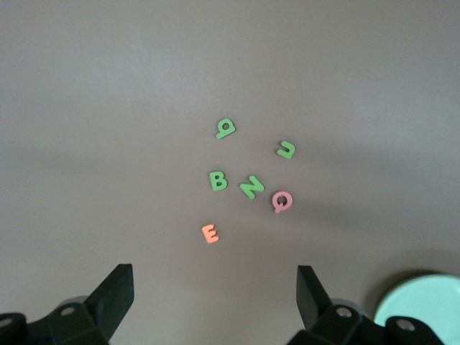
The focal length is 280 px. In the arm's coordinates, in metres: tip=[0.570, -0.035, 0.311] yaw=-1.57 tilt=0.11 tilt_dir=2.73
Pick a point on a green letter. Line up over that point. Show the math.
Green letter: at (246, 187)
Going straight down, the gripper lands at: (234, 178)
Error right in the picture ≈ 0.021 m
Error up in the picture ≈ -0.014 m
Picture right, in the arm's axes = (cos(yaw), sin(yaw)) = (cos(-1.57), sin(-1.57)) = (0.001, -1.000)
Picture up, in the arm's axes = (-sin(yaw), cos(yaw)) = (1.000, 0.001)
Move = error right · picture right + error up · picture up = 0.021 · (0.001, -1.000) + (-0.014) · (1.000, 0.001) = (-0.014, -0.021) m
New position = tip + move = (0.570, -0.035) + (-0.014, -0.021) = (0.556, -0.056) m
Distance to move = √((-0.014)² + (-0.021)²) = 0.025 m
Lined up before moving (within 0.02 m)? 0.025 ≥ 0.02, so no
